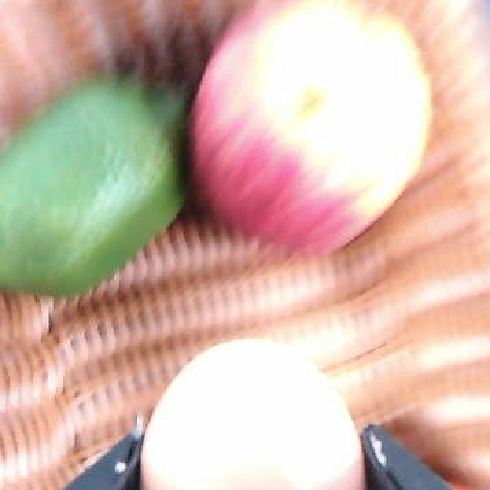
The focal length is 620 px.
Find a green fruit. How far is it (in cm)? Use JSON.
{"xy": [81, 190], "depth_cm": 18.6}
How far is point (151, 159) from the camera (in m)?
0.194
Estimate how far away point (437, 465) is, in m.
0.233
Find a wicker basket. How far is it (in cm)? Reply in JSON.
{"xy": [441, 320], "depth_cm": 22.1}
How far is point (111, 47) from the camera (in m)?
0.221
